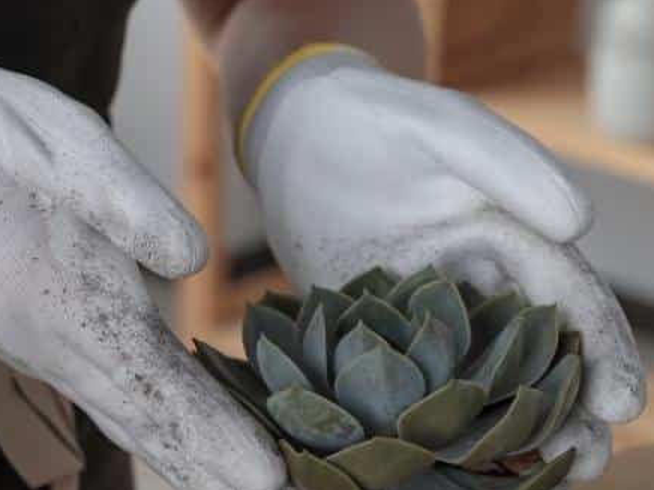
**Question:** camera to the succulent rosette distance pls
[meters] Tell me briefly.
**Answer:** Approximately 0.933 metres.

